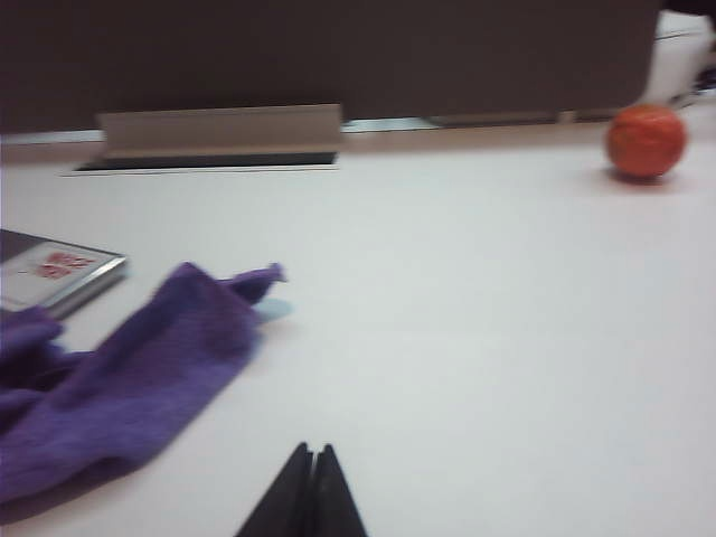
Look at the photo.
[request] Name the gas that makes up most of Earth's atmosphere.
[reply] Nitrogen.
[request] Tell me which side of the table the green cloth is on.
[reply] The left, but the cloth is purple.
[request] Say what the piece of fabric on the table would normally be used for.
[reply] Wiping or cleaning surfaces.
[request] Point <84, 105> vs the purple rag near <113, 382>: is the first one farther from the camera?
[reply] Yep.
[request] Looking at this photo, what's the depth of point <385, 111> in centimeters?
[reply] 73.5 cm.
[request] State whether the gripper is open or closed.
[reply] Closed, or very nearly so.
